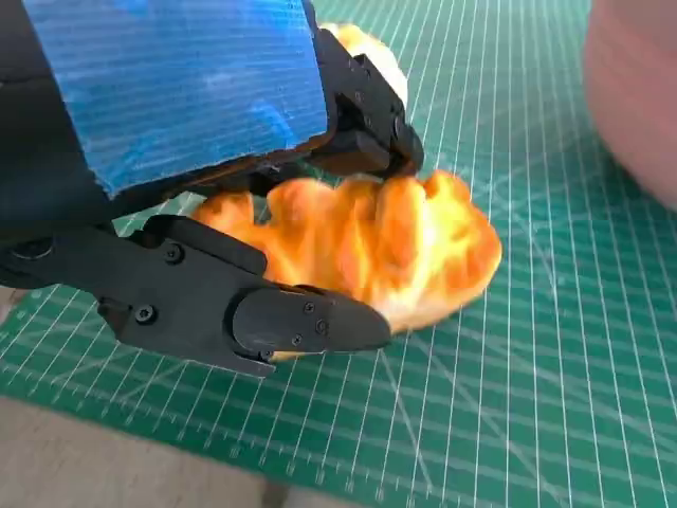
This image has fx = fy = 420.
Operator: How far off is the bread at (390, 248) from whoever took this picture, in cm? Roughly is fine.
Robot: roughly 14 centimetres
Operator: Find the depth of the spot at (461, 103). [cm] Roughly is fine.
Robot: roughly 26 centimetres
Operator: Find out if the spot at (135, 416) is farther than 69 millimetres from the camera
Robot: yep
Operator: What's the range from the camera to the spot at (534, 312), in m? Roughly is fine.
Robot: roughly 0.17 metres
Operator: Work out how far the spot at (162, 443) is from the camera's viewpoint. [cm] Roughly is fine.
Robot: roughly 14 centimetres
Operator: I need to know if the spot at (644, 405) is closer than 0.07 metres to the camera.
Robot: nope
